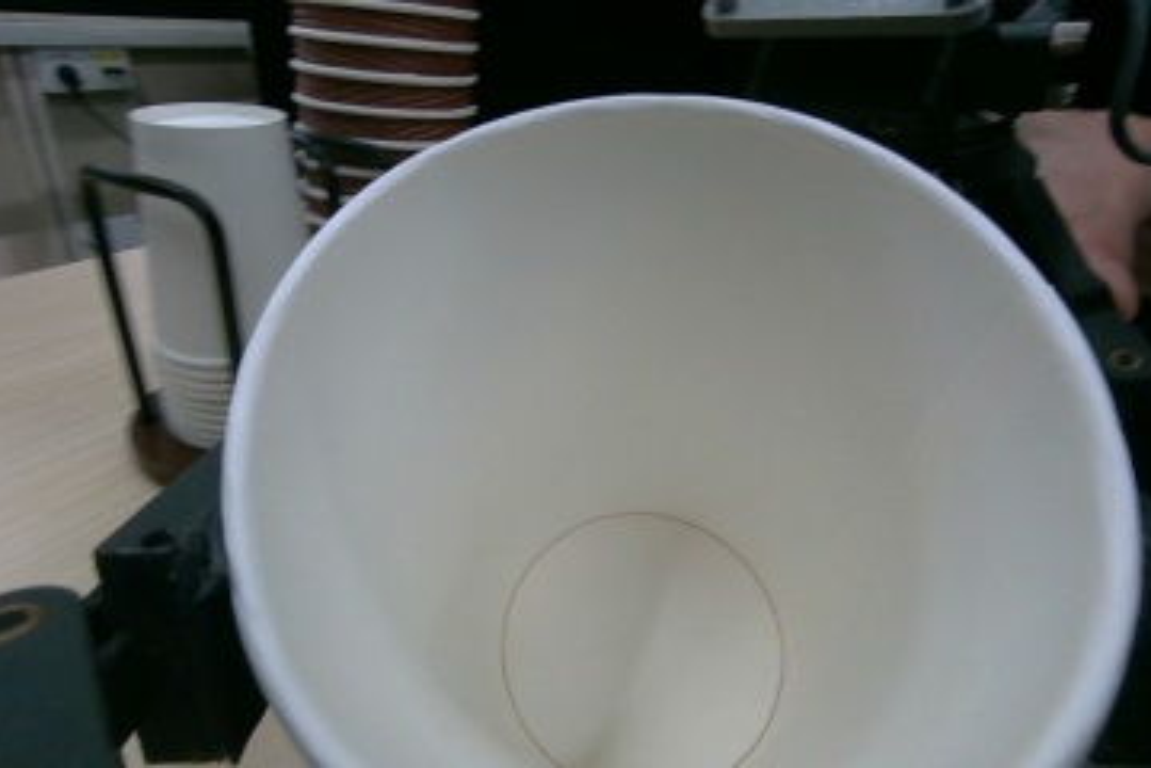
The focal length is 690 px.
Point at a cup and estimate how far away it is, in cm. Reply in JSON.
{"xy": [653, 449], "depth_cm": 12.6}
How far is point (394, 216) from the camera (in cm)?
7.9
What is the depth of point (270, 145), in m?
0.26
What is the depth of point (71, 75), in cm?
129.2
